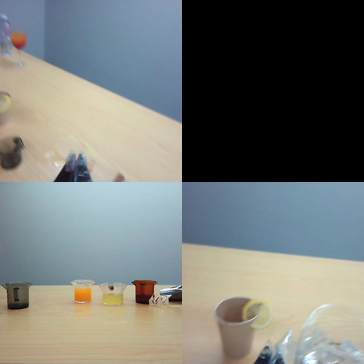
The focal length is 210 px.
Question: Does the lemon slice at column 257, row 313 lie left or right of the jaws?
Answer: left

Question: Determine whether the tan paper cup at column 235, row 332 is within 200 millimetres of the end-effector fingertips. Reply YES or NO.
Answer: NO

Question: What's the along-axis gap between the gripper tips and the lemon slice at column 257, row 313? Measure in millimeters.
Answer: about 203 millimetres

